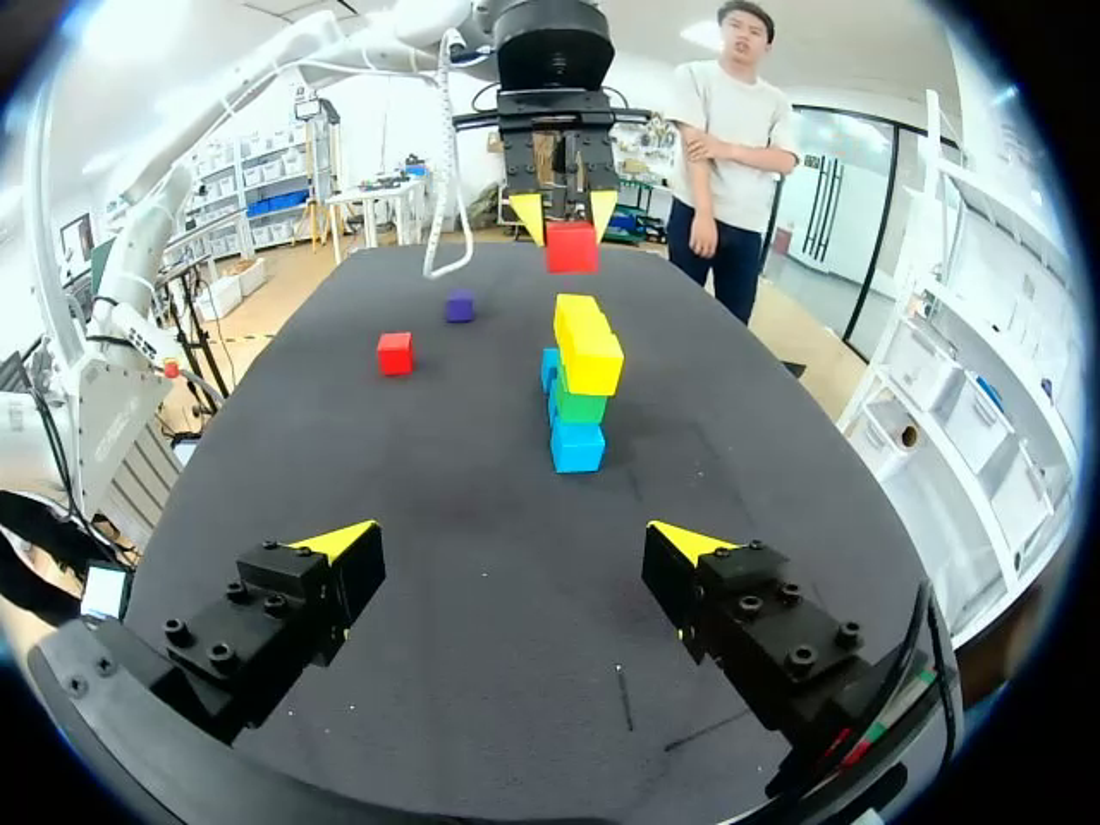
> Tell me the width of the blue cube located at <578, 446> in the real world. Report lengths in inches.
The blue cube located at <578, 446> is approximately 1.4 in in width.
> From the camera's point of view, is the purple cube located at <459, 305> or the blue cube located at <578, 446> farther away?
As for the blue cube located at <578, 446> and the purple cube located at <459, 305>, the farther away is the purple cube.
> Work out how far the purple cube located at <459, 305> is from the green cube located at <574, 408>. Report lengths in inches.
The distance of the purple cube located at <459, 305> from the green cube located at <574, 408> is about 9.2 in.
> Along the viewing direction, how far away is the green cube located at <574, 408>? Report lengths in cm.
Along the camera's viewing axis, the green cube located at <574, 408> is 23.8 cm out.
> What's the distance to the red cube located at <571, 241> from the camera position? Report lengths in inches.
In this image, the depth of the red cube located at <571, 241> is roughly 8.3 in.
